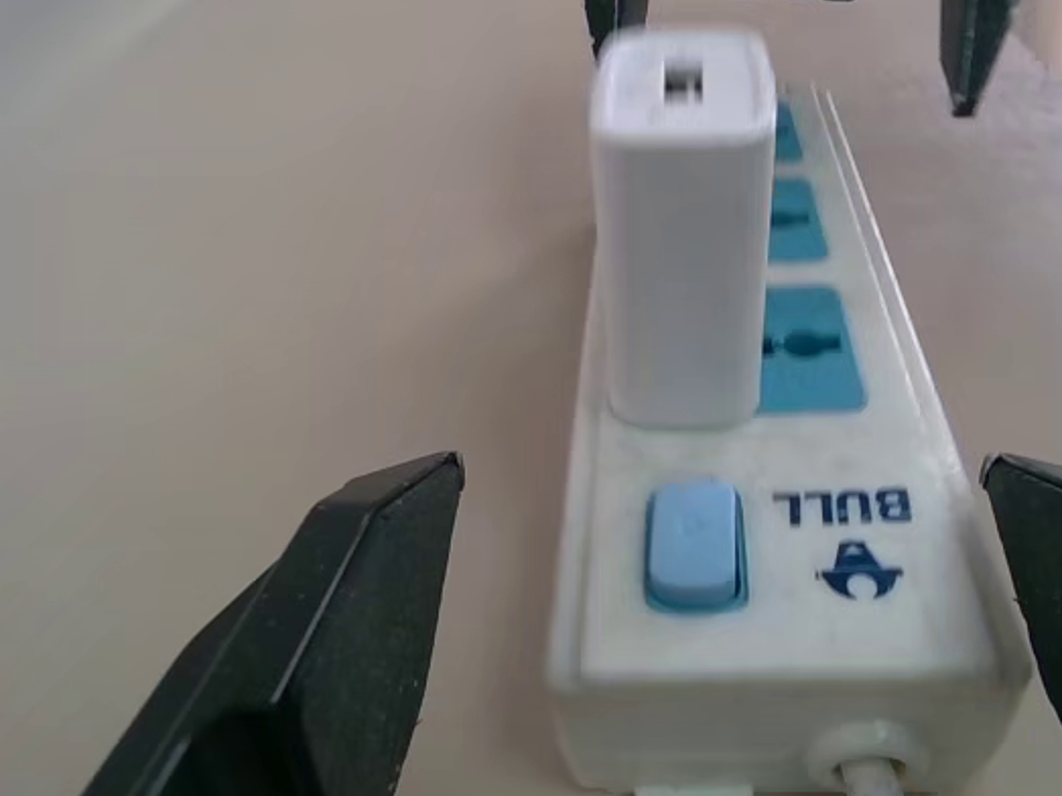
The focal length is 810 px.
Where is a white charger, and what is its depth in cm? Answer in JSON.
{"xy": [683, 102], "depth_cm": 10.0}
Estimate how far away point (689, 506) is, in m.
0.108
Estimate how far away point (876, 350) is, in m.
0.134
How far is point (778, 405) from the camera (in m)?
0.126
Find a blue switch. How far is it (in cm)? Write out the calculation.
Location: (693, 518)
Edges: (646, 546), (744, 546)
Size in the image = 744 - 646 = 98 px
Physical size ≈ 1.3 cm
Depth = focal length × physical size / size in the image = 810 × 1.3 / 98 = 10.7 cm
